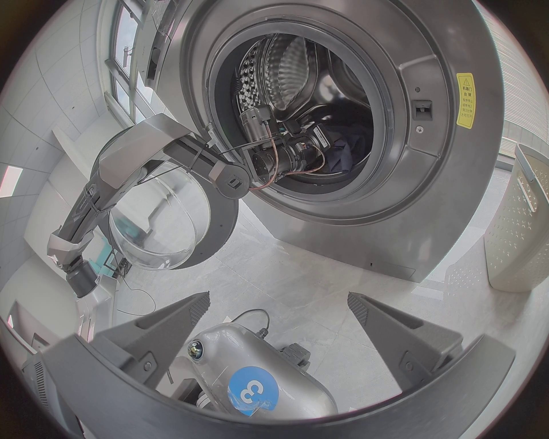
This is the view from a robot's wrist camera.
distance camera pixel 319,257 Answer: Roughly 548 mm.
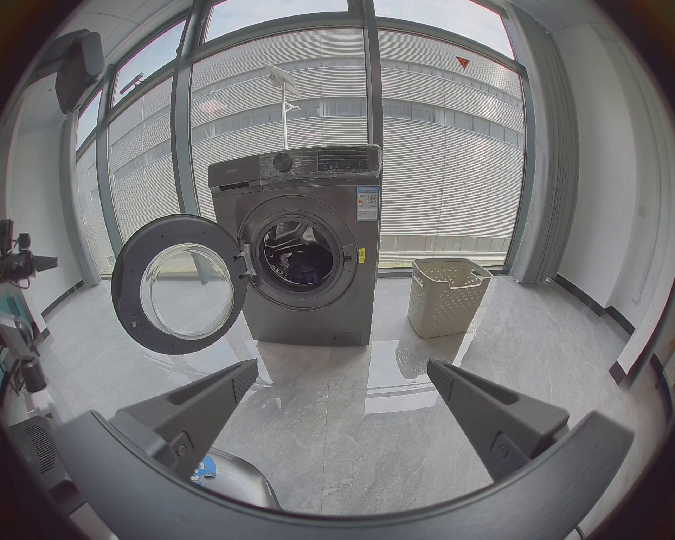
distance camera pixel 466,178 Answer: Roughly 1131 mm.
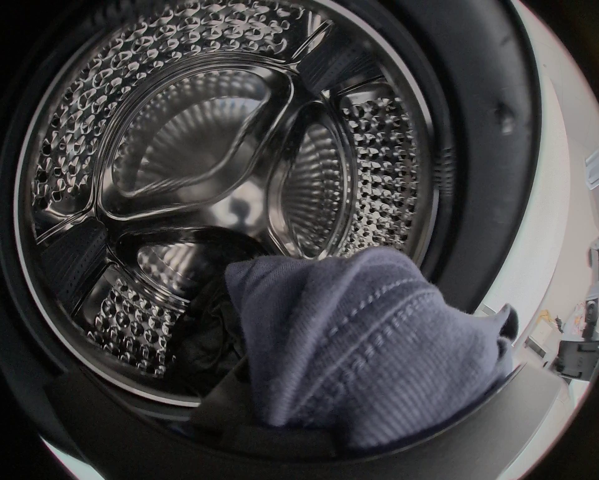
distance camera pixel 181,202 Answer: Roughly 204 mm.
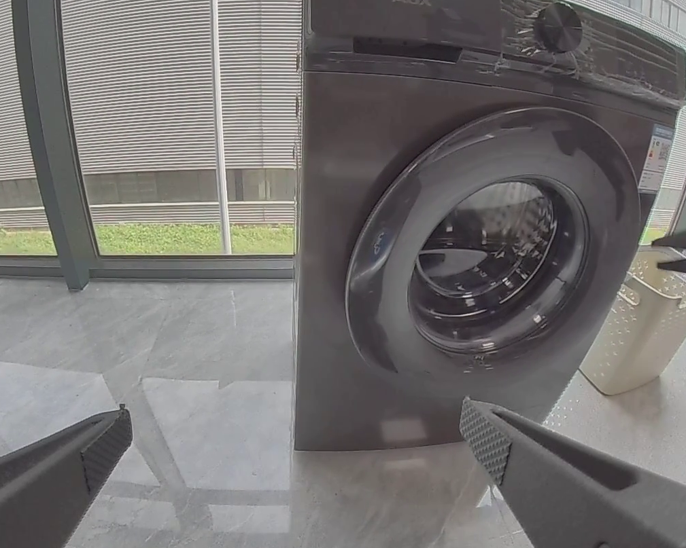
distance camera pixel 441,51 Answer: Roughly 328 mm.
